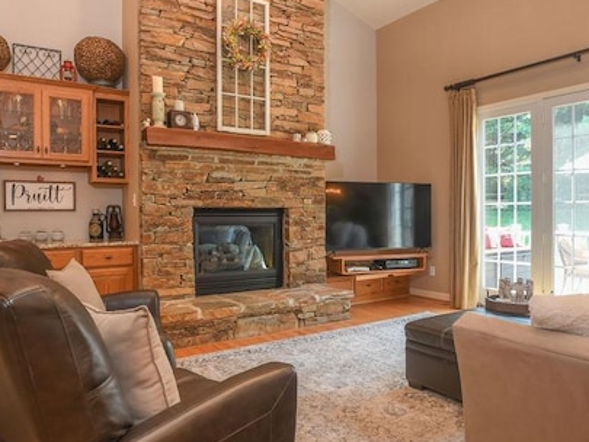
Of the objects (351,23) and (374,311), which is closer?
(374,311)

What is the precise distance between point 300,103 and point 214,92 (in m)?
0.95

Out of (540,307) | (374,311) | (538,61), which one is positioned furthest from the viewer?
(374,311)

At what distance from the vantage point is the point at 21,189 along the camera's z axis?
14.9ft

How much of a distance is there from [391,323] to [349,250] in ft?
3.77

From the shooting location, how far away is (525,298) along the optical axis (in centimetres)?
311

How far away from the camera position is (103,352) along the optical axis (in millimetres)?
1151

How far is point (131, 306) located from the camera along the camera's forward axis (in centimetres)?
251

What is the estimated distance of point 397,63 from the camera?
6073 mm

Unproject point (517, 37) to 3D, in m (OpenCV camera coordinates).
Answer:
(2.31, -1.91, 4.54)

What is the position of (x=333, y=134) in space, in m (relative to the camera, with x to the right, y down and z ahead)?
(0.54, -1.15, 6.08)

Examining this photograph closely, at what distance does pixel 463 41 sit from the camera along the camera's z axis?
5130mm

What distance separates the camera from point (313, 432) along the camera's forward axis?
7.56 ft

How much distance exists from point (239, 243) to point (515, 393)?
360 centimetres

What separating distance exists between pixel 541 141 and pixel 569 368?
372 cm

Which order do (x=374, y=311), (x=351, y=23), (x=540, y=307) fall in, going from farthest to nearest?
(x=351, y=23), (x=374, y=311), (x=540, y=307)

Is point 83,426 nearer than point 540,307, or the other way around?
point 83,426

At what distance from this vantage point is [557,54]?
4182mm

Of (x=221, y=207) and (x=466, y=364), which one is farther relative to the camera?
(x=221, y=207)

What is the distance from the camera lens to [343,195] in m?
5.35

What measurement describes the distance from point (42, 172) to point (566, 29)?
203 inches

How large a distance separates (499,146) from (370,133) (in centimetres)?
199

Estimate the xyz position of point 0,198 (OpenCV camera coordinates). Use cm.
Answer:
(-264, -21, 448)
